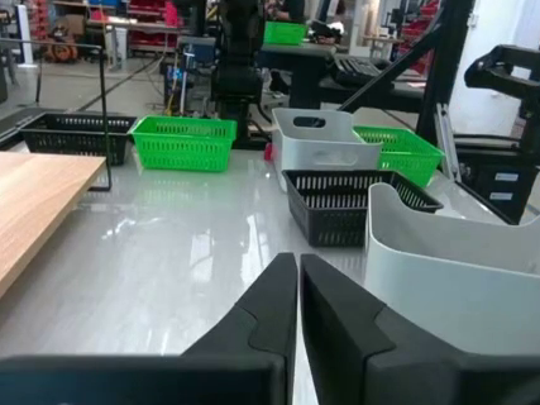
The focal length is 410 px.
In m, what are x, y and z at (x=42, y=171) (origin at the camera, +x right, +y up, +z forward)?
(-0.250, 0.034, 0.441)

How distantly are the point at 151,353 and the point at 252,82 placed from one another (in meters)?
0.553

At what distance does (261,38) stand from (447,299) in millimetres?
538

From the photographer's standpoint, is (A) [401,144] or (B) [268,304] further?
(A) [401,144]

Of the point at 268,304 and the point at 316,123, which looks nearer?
the point at 268,304

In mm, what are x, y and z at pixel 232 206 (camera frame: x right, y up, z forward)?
(-40, -5, 424)

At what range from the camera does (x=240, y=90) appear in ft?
2.366

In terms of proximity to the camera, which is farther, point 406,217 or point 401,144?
point 401,144

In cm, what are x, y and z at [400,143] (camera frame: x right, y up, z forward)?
(21.6, 9.8, 68.6)

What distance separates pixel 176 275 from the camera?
0.325 meters

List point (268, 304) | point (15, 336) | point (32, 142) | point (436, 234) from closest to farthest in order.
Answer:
point (268, 304) → point (15, 336) → point (436, 234) → point (32, 142)

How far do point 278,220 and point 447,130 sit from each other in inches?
16.77

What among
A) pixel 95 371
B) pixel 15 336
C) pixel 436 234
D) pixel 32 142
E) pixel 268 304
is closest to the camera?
pixel 95 371

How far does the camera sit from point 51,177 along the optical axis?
1.420ft

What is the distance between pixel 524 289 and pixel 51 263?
1.158 ft

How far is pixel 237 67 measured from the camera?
0.699 meters

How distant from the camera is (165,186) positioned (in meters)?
0.451

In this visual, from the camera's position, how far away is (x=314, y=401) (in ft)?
0.791

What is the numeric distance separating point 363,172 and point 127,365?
520 mm

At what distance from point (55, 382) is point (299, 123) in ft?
2.202

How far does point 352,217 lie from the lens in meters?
0.419

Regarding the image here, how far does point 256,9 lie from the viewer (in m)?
0.640

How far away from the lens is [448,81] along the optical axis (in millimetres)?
750
